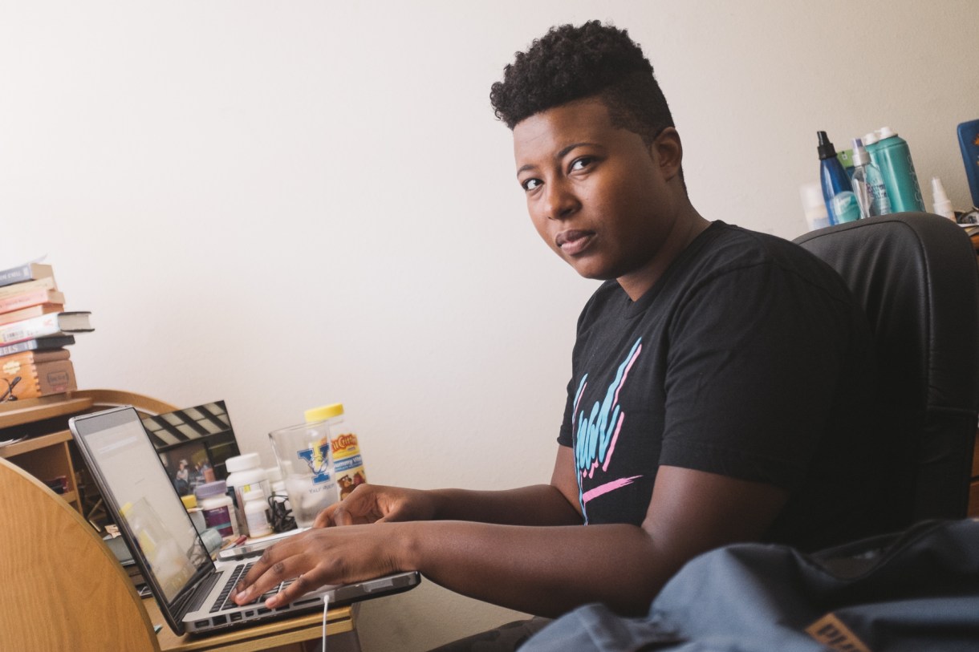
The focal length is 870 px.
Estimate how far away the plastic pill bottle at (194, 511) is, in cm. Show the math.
Opposite edges: (186, 494), (205, 531)
Real size: about 7.5 cm
Size in pixels = sqrt((205 - 186)^2 + (531 - 494)^2) = 42 px
Depth = focal length * real size / size in pixels = 870 * 7.5 / 42 = 155.4 cm
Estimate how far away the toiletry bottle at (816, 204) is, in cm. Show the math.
Opposite edges: (807, 183), (819, 229)
Real size: about 11.1 cm
Size in pixels = sqrt((819 - 807)^2 + (229 - 183)^2) = 48 px
Depth = focal length * real size / size in pixels = 870 * 11.1 / 48 = 201.2 cm
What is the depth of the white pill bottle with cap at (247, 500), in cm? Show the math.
Opposite edges: (240, 455), (264, 536)
Real size: about 15.7 cm
Size in pixels = sqrt((264 - 240)^2 + (536 - 455)^2) = 84 px
Depth = focal length * real size / size in pixels = 870 * 15.7 / 84 = 162.6 cm
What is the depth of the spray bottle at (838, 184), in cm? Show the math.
Opposite edges: (823, 130), (846, 223)
Real size: about 21.5 cm
Size in pixels = sqrt((846 - 823)^2 + (223 - 130)^2) = 96 px
Depth = focal length * real size / size in pixels = 870 * 21.5 / 96 = 194.8 cm
